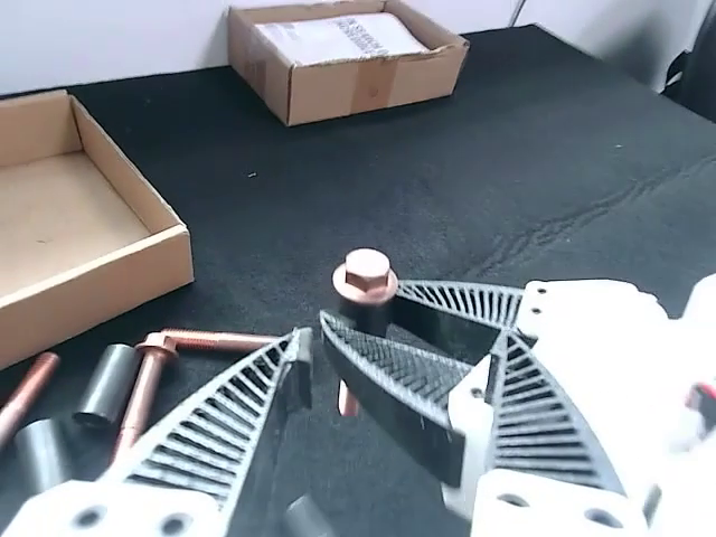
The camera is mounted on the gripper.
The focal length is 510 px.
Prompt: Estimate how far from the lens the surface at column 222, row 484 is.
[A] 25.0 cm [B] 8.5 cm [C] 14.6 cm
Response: [B]

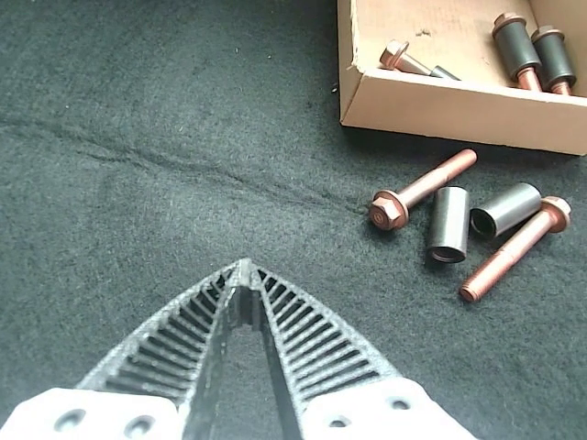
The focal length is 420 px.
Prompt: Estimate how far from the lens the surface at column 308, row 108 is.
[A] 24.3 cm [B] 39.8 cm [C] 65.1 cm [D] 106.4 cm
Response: [A]

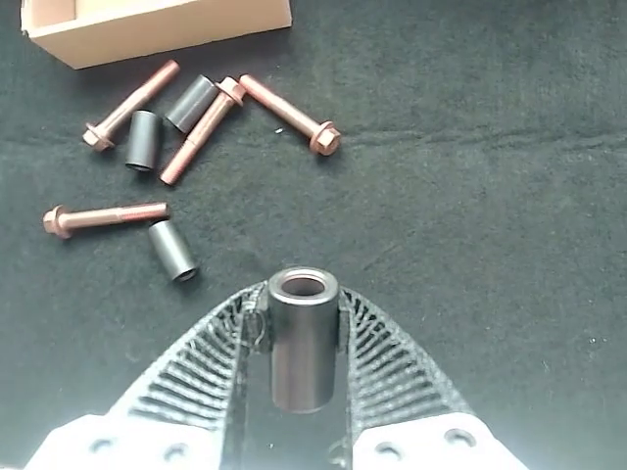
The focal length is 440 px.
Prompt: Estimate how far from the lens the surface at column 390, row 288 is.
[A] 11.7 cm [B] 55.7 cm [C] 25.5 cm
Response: [C]

